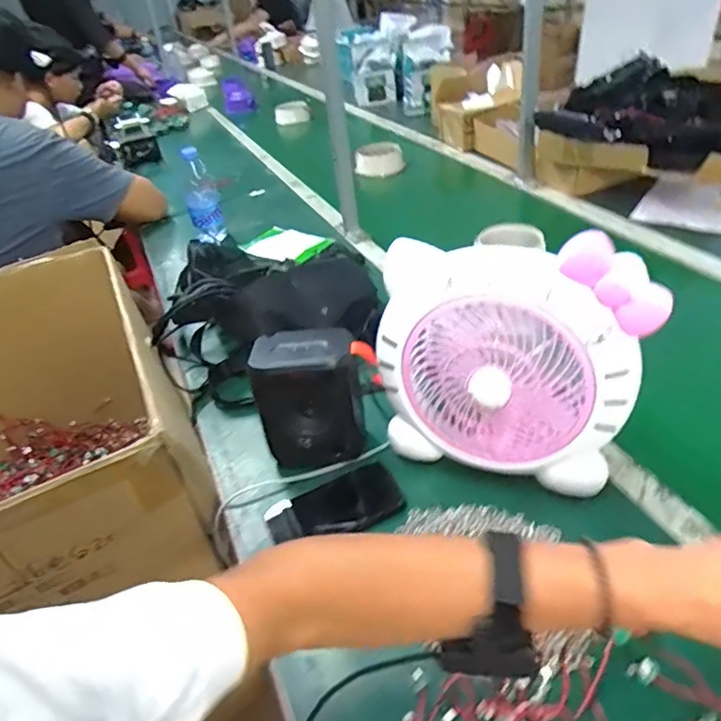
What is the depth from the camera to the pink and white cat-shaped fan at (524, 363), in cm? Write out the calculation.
Edges: (380, 320), (668, 320)
Physical span parallel to the image plane ≈ 29.1 cm
Span in the image = 668 - 380 = 288 px
Focal length ≈ 550 px
Distance from the camera = focal length * physical span / span in the image = 550 * 29.1 / 288 = 55.6 cm
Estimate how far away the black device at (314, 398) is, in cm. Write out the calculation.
Edges: (296, 330), (318, 468)
Physical span parallel to the image plane ≈ 15.9 cm
Span in the image = sqrt((318 - 296)^2 + (468 - 330)^2) = 140 px
Distance from the camera = focal length * physical span / span in the image = 550 * 15.9 / 140 = 62.5 cm
